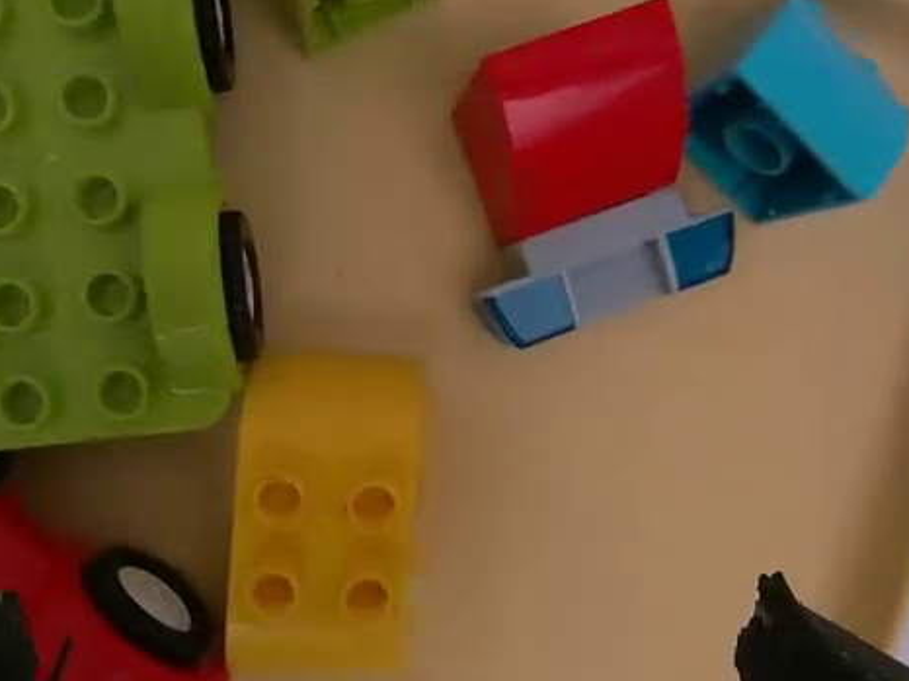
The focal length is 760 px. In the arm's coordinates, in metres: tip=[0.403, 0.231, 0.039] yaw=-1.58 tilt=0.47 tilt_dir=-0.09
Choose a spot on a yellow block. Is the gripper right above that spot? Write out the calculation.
Yellow block: at (324, 518)
Where the gripper would land: (373, 559)
Error right in the picture ≈ -0.008 m
Error up in the picture ≈ 0.007 m
Picture right, in the arm's axes = (cos(yaw), sin(yaw)) = (cos(-1.58), sin(-1.58)) = (-0.009, -1.000)
Picture up, in the arm's axes = (-sin(yaw), cos(yaw)) = (1.000, -0.009)
Move = error right × picture right + error up × picture up = -0.008 × (-0.009, -1.000) + 0.007 × (1.000, -0.009) = (0.007, 0.008) m
New position = tip + move = (0.403, 0.231) + (0.007, 0.008) = (0.410, 0.239) m
Length of the move = √(0.007² + 0.008²) = 0.011 m
Lined up (within 0.02 m)? 0.011 < 0.02, so yes
